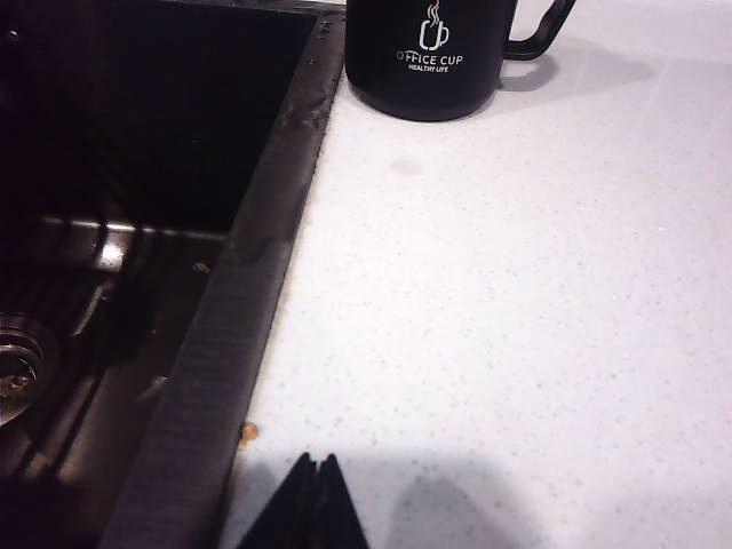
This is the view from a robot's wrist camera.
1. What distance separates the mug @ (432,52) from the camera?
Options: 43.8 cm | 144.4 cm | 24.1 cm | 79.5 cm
24.1 cm
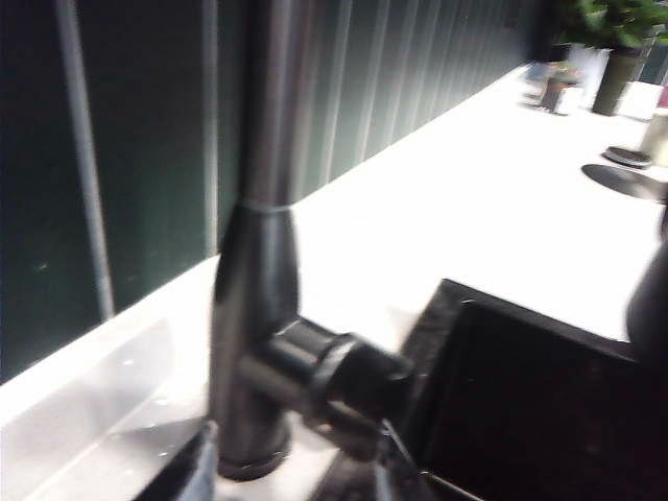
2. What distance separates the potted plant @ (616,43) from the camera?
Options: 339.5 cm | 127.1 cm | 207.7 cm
127.1 cm
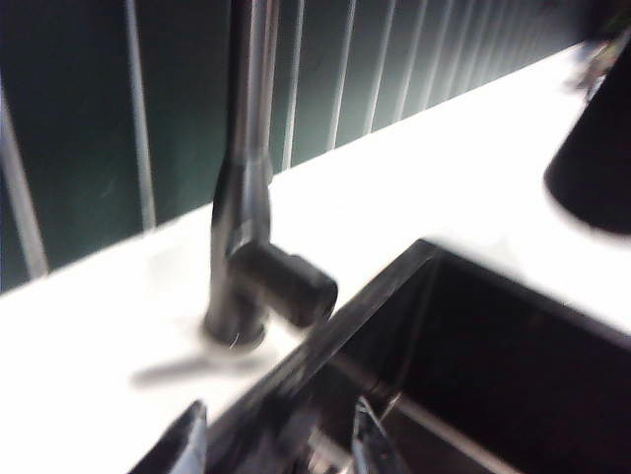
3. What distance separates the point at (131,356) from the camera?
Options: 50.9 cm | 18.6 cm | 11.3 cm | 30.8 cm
30.8 cm
